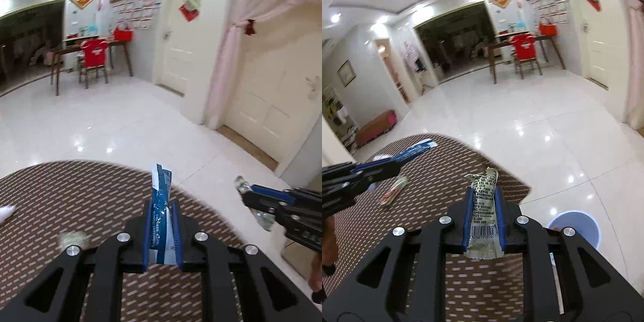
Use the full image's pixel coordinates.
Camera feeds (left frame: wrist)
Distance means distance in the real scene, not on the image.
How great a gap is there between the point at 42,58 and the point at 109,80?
3.161m

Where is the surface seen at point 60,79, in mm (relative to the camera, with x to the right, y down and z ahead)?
(-2066, -1702, 2660)

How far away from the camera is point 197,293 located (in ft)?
0.434

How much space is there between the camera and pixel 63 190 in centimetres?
20.2

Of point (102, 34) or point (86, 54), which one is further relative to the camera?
point (102, 34)

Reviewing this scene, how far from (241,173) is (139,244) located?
1400 mm

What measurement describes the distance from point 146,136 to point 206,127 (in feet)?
2.243

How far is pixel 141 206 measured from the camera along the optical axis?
206 millimetres

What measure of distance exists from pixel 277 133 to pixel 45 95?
10.672 ft

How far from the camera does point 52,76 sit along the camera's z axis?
2382 mm

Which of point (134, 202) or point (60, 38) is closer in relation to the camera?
point (134, 202)

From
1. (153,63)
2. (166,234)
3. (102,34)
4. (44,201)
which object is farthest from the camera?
(102,34)

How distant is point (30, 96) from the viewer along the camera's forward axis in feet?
6.780

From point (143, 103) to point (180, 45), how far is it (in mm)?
1054

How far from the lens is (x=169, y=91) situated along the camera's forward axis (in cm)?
239.2

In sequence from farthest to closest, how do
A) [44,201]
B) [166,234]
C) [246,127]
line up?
[246,127], [44,201], [166,234]

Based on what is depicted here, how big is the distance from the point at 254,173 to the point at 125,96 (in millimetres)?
1820

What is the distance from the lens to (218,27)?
1030mm

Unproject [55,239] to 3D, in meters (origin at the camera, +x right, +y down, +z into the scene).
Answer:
(-0.126, 0.093, 0.151)

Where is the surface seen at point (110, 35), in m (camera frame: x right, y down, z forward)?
(-0.968, -2.438, 2.424)

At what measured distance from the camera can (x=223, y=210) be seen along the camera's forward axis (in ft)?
3.343

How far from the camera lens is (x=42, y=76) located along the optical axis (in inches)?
112.79
